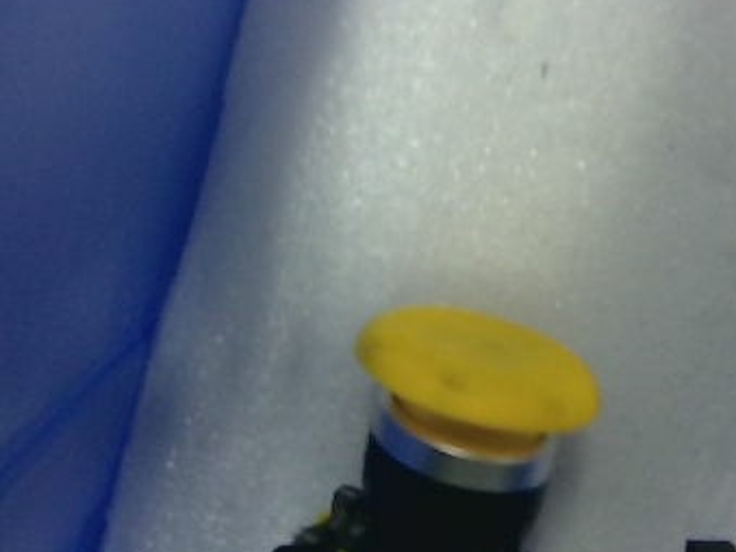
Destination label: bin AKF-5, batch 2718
Report the depth value at the point at column 656, row 224.

~17.0 centimeters

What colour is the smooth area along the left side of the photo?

It is blue.

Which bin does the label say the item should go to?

The label says it should go to bin AKF-5.

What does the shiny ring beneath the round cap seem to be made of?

Silvery metal

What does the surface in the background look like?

It is a pale, greyish-white surface with small glittery specks.

Distance from the yellow button at column 480, row 372 to the point at column 680, row 107?

~5.6 centimeters

Work out how far the yellow button at column 480, row 372 is from the camera's viewpoint.

~15.7 centimeters

